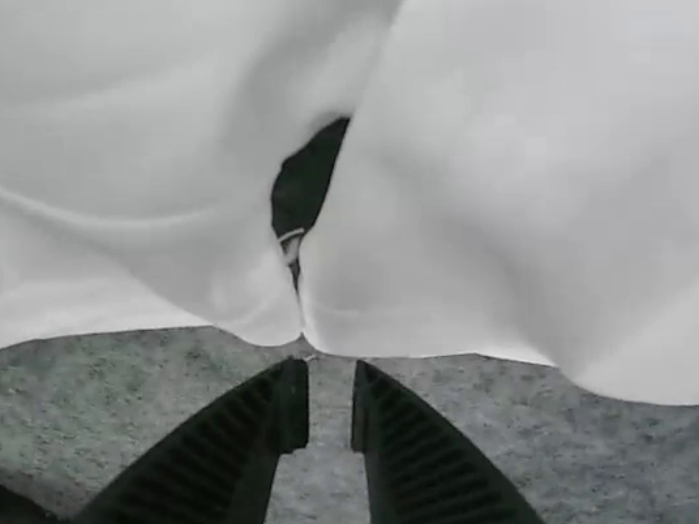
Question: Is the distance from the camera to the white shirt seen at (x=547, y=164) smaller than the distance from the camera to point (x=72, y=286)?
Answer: Yep

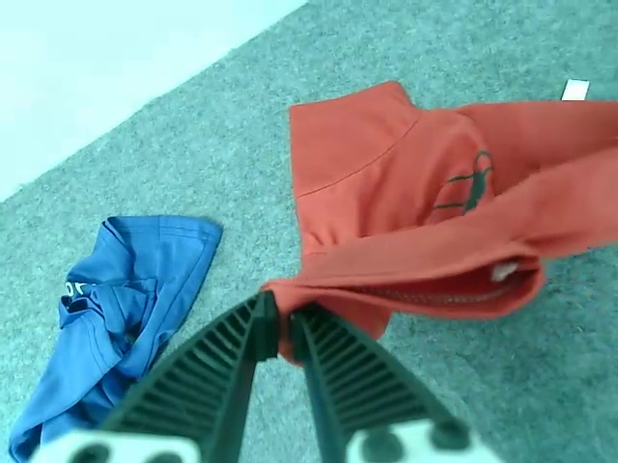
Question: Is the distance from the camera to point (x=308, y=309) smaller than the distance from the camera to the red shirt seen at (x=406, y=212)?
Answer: Yep

